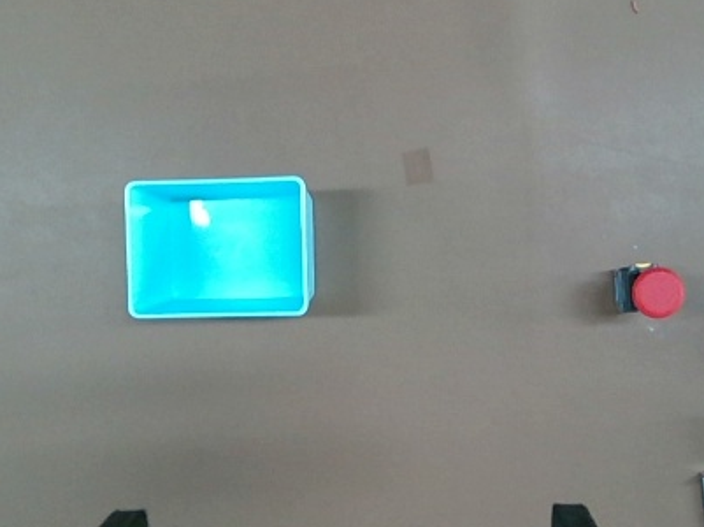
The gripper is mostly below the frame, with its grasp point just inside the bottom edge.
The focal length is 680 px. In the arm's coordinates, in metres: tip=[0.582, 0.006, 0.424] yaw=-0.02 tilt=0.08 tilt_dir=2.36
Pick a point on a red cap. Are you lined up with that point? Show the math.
Red cap: pixel (659, 288)
Where the gripper would land: (416, 321)
Error right in the picture ≈ 0.184 m
Error up in the picture ≈ 0.031 m
Picture right, in the arm's axes = (cos(yaw), sin(yaw)) = (cos(-0.02), sin(-0.02)) = (1.000, -0.020)
Picture up, in the arm's axes = (-sin(yaw), cos(yaw)) = (0.020, 1.000)
Move = error right × picture right + error up × picture up = 0.184 × (1.000, -0.020) + 0.031 × (0.020, 1.000) = (0.185, 0.027) m
Target = tip + move = (0.582, 0.006) + (0.185, 0.027) = (0.767, 0.033) m
Distance to move = √(0.185² + 0.027²) = 0.187 m
Lined up (within 0.02 m)? 0.187 ≥ 0.02, so no
